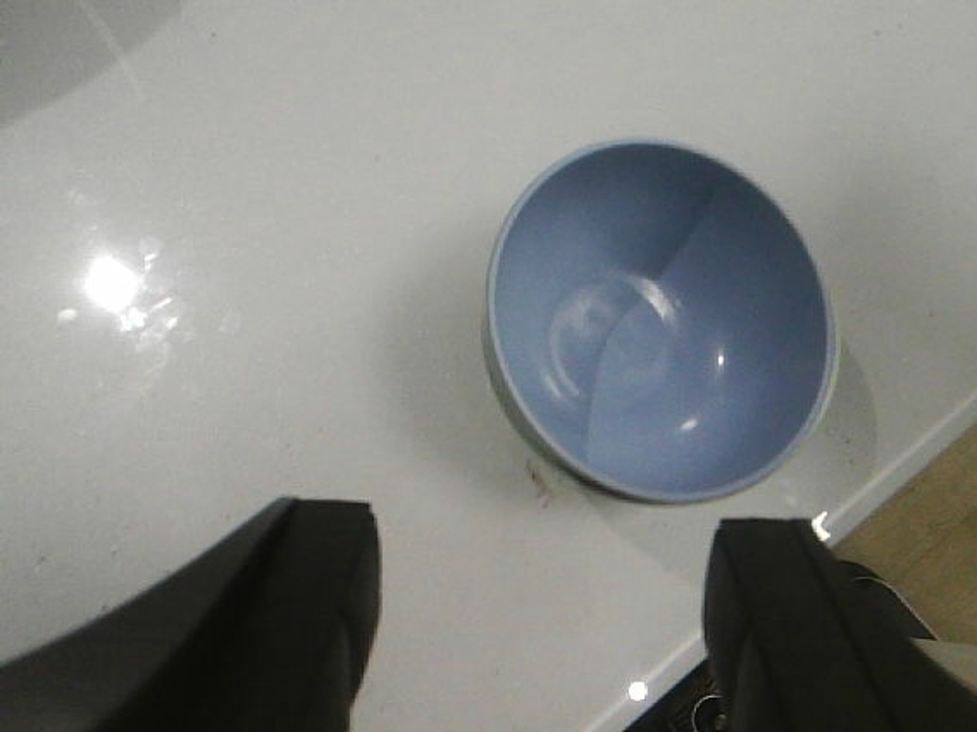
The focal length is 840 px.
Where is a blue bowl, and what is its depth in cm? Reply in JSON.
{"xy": [660, 331], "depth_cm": 36.7}
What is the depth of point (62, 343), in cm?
35.9
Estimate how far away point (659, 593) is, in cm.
35.0
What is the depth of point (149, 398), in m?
0.356
